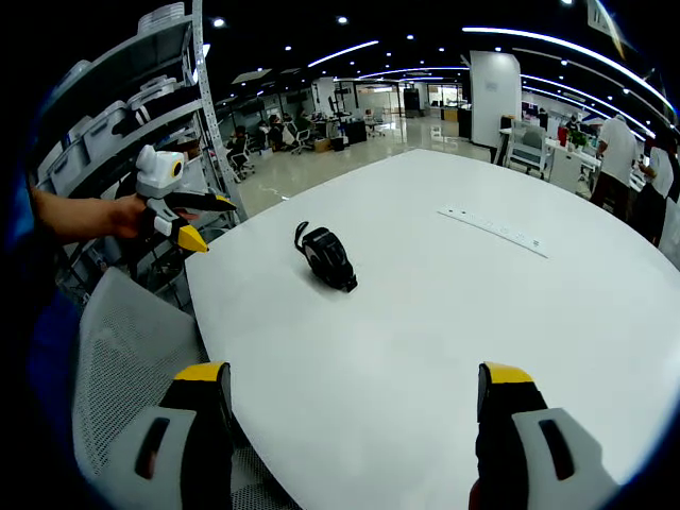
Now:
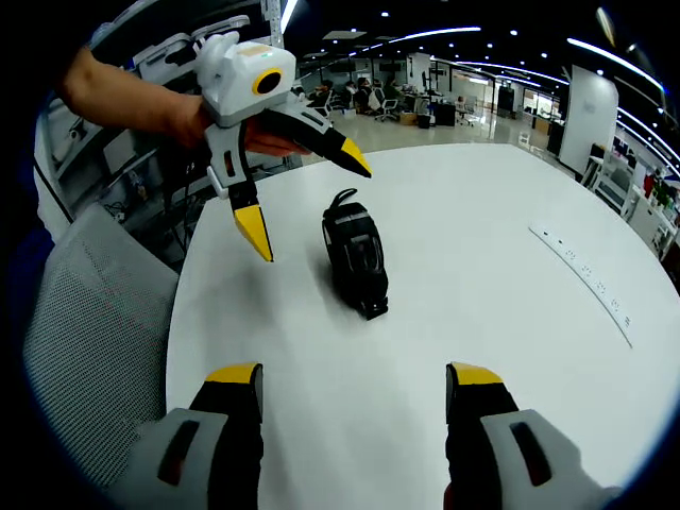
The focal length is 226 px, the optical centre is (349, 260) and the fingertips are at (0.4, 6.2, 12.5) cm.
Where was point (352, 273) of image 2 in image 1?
[332, 267]
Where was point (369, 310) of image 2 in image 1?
[347, 286]
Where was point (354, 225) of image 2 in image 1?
[325, 239]
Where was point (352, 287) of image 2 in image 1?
[334, 276]
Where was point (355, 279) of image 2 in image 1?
[335, 270]
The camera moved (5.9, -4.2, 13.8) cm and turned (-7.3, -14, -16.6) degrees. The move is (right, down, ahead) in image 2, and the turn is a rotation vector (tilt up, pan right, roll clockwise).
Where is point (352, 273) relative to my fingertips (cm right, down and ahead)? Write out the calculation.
Same point in image 1: (332, 267)
Lens distortion: small
Corrected for the turn = (332, 267) rotated by (7.3, 14, 16.6) degrees = (390, 241)
Disparity in x = 390 - 352 = 38 px
Pixels from centre = 390 - 349 = 41 px
Depth = (focal length * move right - pixels from centre * move ahead) / disparity = (226 * 5.9 - 41 * 13.8) / 38 = (1333.4 - 565.8) / 38 = 767.6 / 38 = 20.2 cm
Right of the camera = (x - centre x) * depth / focal length = (352 - 349) * 20.2 / 226 = 0.3 cm
Down from the camera = (y - centre y) * depth / focal length = (273 - 260) * 20.2 / 226 = 1.2 cm
Offset = (right, down, depth) - fingertips = (0.3, 1.2, 20.2) - (0.4, 6.2, 12.5) = (-0.1, -5.0, 7.7) cm
Would the fingertips close on that exact spot? no
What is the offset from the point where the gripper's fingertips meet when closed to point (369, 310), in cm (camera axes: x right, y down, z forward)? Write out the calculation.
Same point in image 1: (347, 286)
Lens distortion: small
Corrected for the turn = (347, 286) rotated by (7.3, 14, 16.6) degrees = (399, 264)
Disparity in y = 264 - 310 = -46 px
Pixels from centre = 264 - 260 = 4 px
Depth = (focal length * move down - pixels from centre * move ahead) / disparity = (226 * (-4.2) - 4 * 13.8) / (-46) = (-949.2 - 55.2) / (-46) = -1004.4 / (-46) = 21.8 cm
Right of the camera = (x - centre x) * depth / focal length = (369 - 349) * 21.8 / 226 = 1.9 cm
Down from the camera = (y - centre y) * depth / focal length = (310 - 260) * 21.8 / 226 = 4.8 cm
Offset = (right, down, depth) - fingertips = (1.9, 4.8, 21.8) - (0.4, 6.2, 12.5) = (1.5, -1.4, 9.3) cm
Would the fingertips close on that exact spot? no
